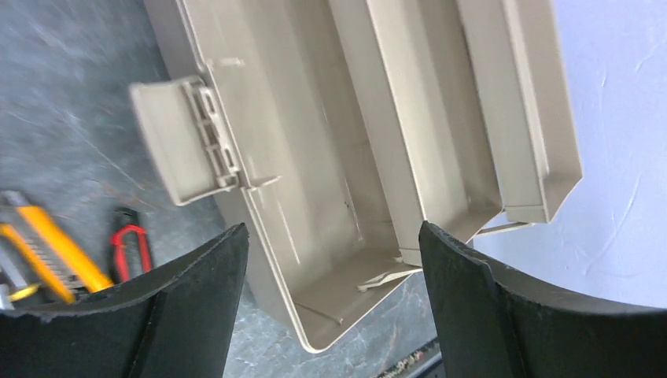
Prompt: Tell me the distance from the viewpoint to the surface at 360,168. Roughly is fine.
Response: Roughly 46 cm.

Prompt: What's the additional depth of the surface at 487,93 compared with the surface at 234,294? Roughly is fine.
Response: Roughly 24 cm.

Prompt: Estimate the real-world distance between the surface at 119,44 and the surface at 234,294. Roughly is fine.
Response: Roughly 31 cm.

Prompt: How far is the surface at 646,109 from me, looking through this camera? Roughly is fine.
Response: Roughly 54 cm.

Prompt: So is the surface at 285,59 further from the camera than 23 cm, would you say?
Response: Yes.

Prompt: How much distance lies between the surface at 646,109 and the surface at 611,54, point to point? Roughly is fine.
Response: Roughly 11 cm.

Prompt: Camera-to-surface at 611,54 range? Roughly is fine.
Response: Roughly 57 cm.

